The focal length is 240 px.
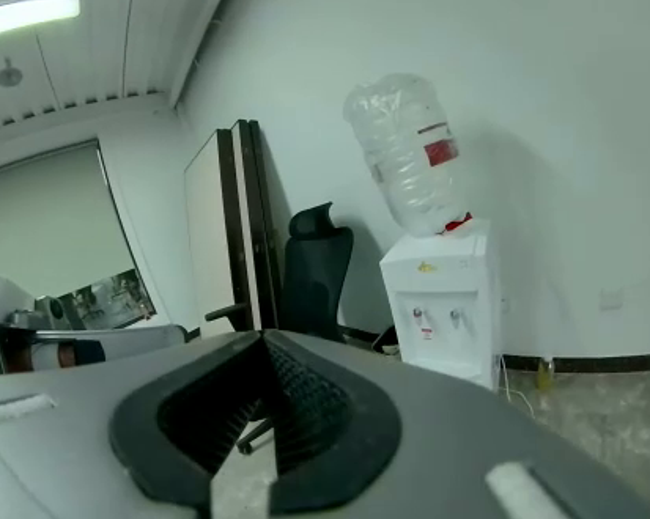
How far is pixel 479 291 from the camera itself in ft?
1.87

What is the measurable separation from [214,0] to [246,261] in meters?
1.79

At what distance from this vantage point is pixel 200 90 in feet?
5.30

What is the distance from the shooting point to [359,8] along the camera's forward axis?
27.84 inches

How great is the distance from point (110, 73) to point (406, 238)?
2.56 meters

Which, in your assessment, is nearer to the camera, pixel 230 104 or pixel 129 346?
pixel 129 346

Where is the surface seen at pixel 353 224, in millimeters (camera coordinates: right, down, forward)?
(156, -189, 1297)

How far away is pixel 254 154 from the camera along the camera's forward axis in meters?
1.37

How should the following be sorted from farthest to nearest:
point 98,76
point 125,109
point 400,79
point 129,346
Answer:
point 125,109 > point 98,76 > point 400,79 > point 129,346

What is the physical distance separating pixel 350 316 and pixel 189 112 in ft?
7.99

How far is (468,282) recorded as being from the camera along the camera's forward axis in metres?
0.57

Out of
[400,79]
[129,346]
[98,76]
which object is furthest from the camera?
[98,76]

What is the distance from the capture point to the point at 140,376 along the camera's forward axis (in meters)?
0.06

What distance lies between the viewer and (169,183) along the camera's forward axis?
197.1cm

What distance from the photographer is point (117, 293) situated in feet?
5.90

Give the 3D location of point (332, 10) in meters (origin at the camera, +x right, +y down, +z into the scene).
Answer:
(0.106, -1.138, 0.762)

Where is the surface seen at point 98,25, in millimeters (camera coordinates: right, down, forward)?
(-1450, -1541, 642)

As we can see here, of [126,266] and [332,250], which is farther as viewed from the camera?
[126,266]

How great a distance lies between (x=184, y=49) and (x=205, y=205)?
1.39m

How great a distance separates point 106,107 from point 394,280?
2818 millimetres

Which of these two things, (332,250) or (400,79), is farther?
(332,250)

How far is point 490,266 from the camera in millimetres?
567

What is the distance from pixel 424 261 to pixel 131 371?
0.65 meters
